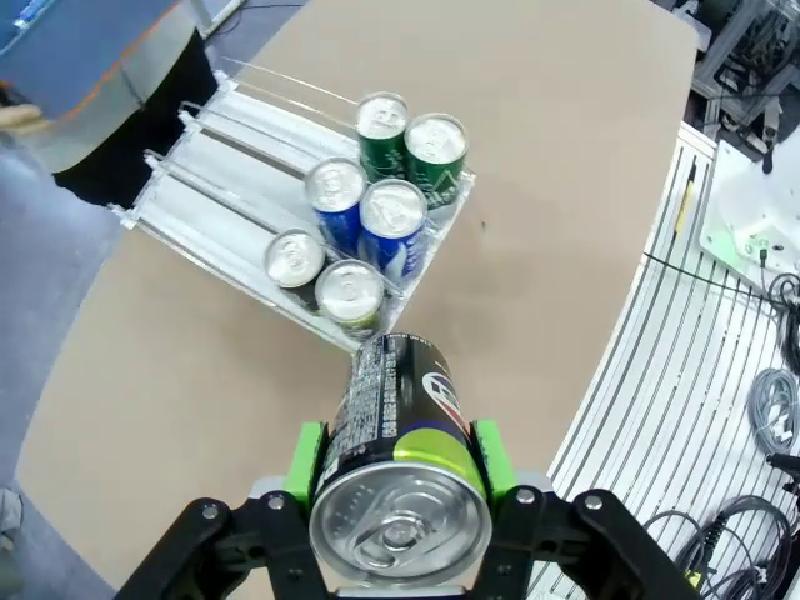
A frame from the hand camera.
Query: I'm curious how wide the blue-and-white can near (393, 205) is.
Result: Roughly 4.6 centimetres.
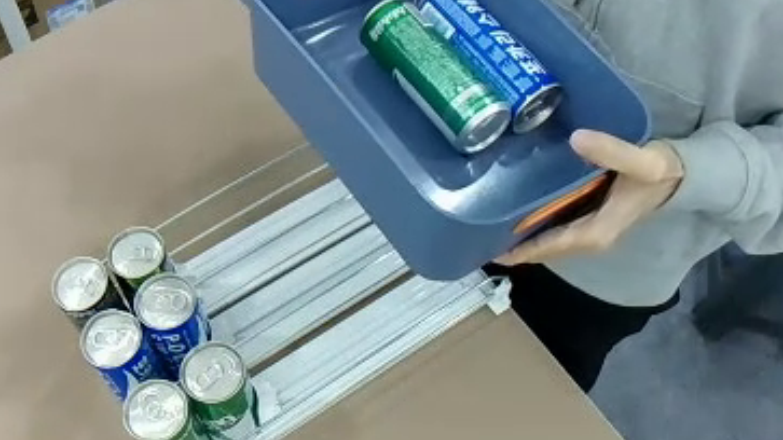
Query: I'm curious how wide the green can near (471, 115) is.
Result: Roughly 4.9 centimetres.
